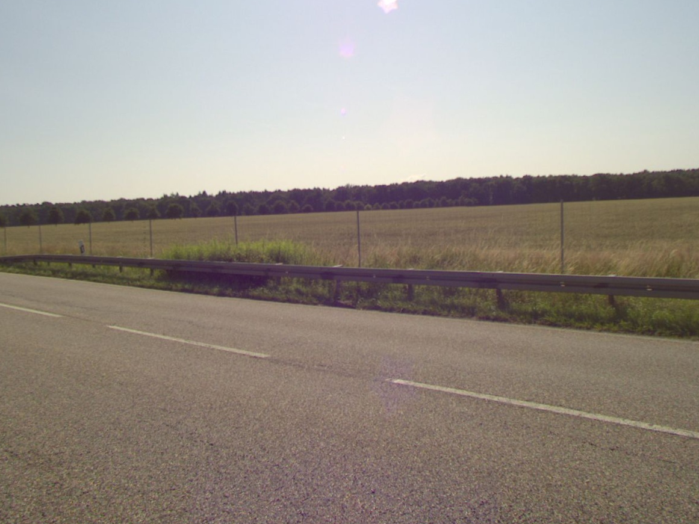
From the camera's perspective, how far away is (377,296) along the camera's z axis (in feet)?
43.1

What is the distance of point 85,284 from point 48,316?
828 cm

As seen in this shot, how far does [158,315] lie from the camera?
39.3 ft

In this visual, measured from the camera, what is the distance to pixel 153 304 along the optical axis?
45.1 ft

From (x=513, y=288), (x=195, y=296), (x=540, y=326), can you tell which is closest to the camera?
(x=540, y=326)

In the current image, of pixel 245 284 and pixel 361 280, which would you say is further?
pixel 245 284

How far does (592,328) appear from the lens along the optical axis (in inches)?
368

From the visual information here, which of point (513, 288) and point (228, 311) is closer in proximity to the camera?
point (513, 288)

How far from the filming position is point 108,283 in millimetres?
19023

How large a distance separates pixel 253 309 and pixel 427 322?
4.06 metres

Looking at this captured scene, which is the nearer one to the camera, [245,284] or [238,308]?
[238,308]

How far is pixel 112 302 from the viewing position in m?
14.5

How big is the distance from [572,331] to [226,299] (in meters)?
8.39

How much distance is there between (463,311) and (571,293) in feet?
6.13

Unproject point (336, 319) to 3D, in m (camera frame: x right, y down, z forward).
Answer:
(-0.24, 1.01, 10.96)

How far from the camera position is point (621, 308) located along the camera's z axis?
32.6 feet

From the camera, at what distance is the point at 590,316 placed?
9.81m

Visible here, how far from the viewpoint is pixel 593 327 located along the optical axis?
9368mm

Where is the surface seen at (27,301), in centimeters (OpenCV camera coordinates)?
(-787, 95, 1458)

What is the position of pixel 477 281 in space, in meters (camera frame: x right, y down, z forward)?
(2.37, 0.35, 11.23)

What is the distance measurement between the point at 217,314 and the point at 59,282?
11498 mm

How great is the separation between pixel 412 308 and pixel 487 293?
144cm

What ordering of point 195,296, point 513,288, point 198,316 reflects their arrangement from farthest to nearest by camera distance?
point 195,296
point 198,316
point 513,288
